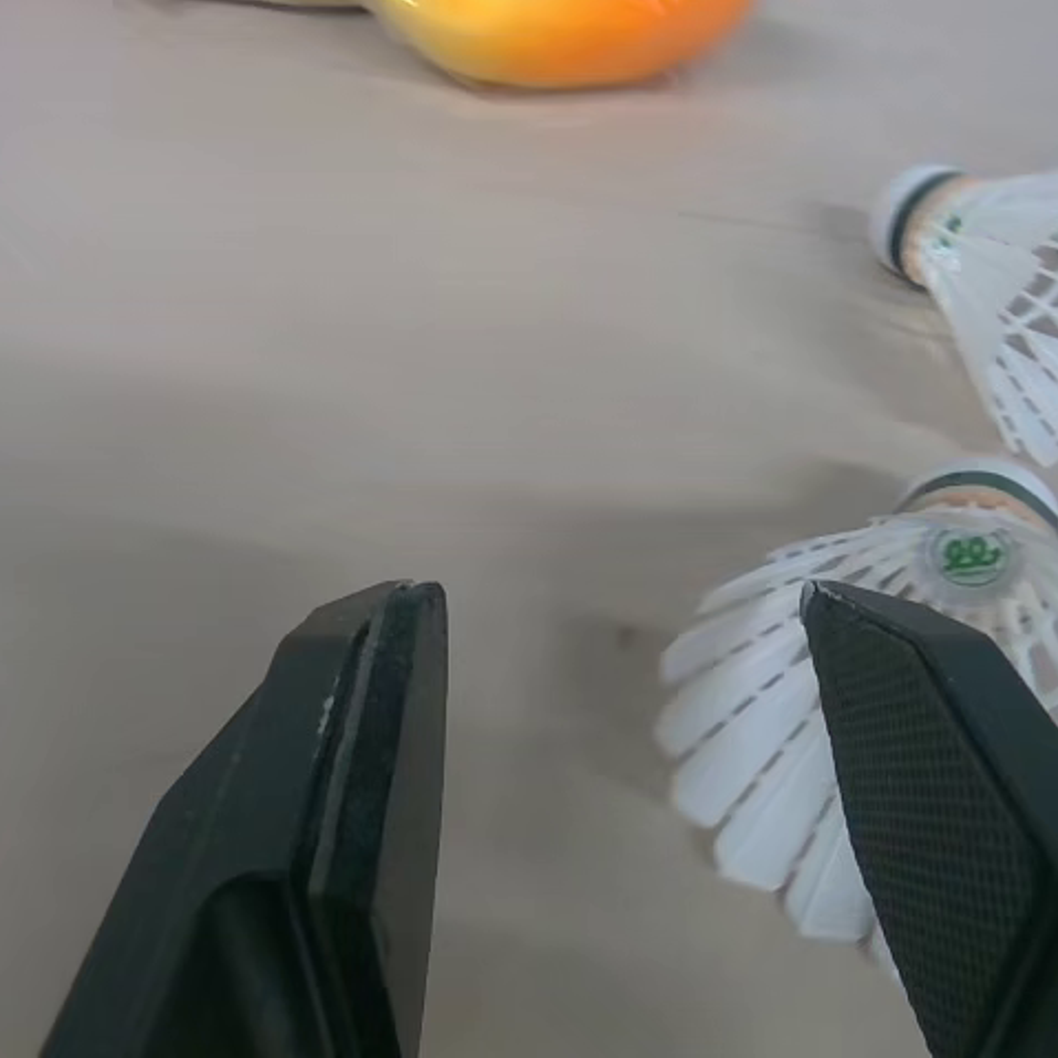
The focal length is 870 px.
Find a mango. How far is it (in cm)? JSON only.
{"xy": [559, 32], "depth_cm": 24.4}
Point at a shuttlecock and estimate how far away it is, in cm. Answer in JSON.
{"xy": [754, 716], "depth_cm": 12.3}
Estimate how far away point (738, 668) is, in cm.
12.7
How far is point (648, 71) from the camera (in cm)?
26.3
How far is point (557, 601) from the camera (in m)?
0.129
